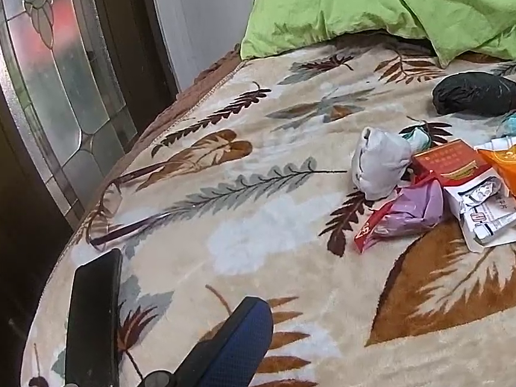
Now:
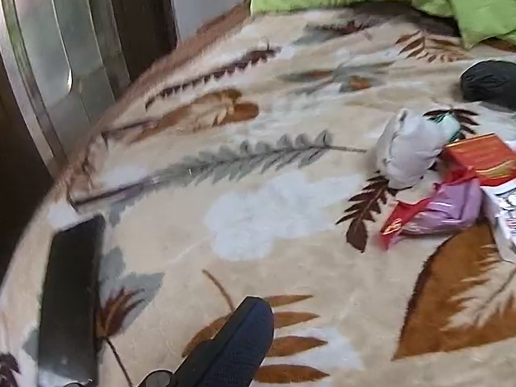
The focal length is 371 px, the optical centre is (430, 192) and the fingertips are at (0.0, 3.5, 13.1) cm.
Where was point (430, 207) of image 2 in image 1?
[393, 210]
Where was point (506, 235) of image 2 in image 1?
[470, 228]
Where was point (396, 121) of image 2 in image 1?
[362, 139]
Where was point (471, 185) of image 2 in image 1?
[432, 186]
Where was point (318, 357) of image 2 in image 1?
[302, 348]
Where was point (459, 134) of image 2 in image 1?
[430, 144]
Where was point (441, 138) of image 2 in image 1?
[407, 150]
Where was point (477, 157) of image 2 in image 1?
[443, 162]
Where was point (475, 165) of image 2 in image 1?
[439, 169]
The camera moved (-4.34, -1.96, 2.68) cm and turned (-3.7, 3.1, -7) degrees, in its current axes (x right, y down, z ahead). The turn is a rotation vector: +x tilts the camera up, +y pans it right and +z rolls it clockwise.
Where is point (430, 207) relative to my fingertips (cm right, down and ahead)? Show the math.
Match in image 1: (393, 210)
Lens distortion: small
Without the rotation = (393, 210) rotated by (3.7, -3.1, 7) degrees = (372, 180)
Shift in x = 372 - 430 = -58 px
Pixels from centre = 372 - 430 = -58 px
Depth = (focal length * move right - pixels from centre * move ahead) / shift = (371 * (-4.34) - (-58) * 2.68) / (-58) = (-1610.14 - (-155.44)) / (-58) = -1454.7 / (-58) = 25.1 cm
Right of the camera = (x - centre x) * depth / focal length = (430 - 430) * 25.1 / 371 = 0.0 cm
Down from the camera = (y - centre y) * depth / focal length = (207 - 192) * 25.1 / 371 = 1.0 cm
From the fingertips = (right, down, depth) - fingertips = (0.0, 1.0, 25.1) - (0.0, 3.5, 13.1) = (0.0, -2.5, 12.0) cm
Would the fingertips close on that exact spot? no
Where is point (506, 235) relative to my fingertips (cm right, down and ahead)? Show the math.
Match in image 1: (470, 228)
Lens distortion: small
Without the rotation = (470, 228) rotated by (3.7, -3.1, 7) degrees = (447, 207)
Shift in x = 447 - 506 = -59 px
Pixels from centre = 447 - 430 = 17 px
Depth = (focal length * move right - pixels from centre * move ahead) / shift = (371 * (-4.34) - 17 * 2.68) / (-59) = (-1610.14 - 45.56) / (-59) = -1655.7 / (-59) = 28.1 cm
Right of the camera = (x - centre x) * depth / focal length = (506 - 430) * 28.1 / 371 = 5.8 cm
Down from the camera = (y - centre y) * depth / focal length = (235 - 192) * 28.1 / 371 = 3.3 cm
From the fingertips = (right, down, depth) - fingertips = (5.8, 3.3, 28.1) - (0.0, 3.5, 13.1) = (5.8, -0.2, 15.0) cm
Would the fingertips close on that exact spot? no
